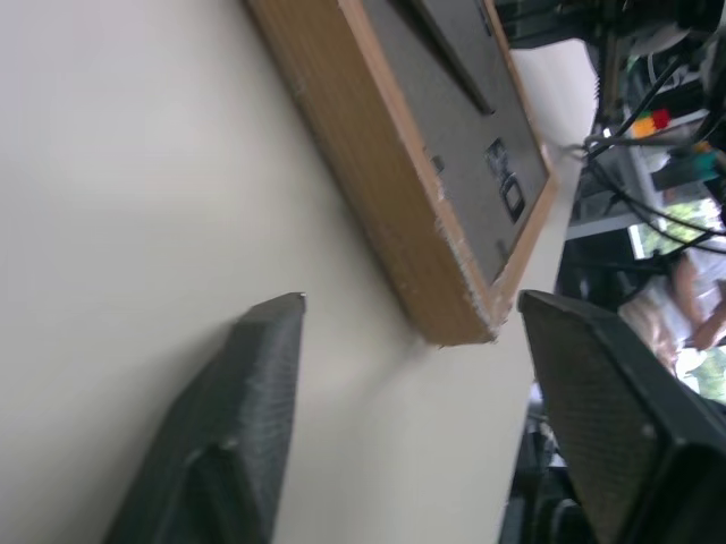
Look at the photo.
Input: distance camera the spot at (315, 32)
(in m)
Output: 0.107 meters
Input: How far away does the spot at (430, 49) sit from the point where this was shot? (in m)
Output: 0.151 meters
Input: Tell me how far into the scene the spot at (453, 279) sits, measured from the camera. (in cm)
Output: 12.3 centimeters
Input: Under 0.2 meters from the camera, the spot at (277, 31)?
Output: yes
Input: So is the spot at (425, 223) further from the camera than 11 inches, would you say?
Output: no
